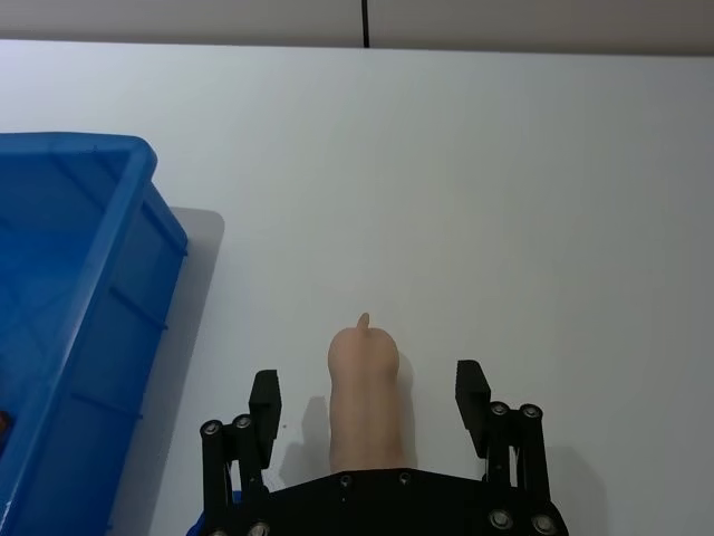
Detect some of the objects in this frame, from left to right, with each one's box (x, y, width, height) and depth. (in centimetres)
blue plastic bin: [0, 133, 187, 403], 18.1 cm
beige rubber toy: [328, 313, 77, 159], 17.5 cm

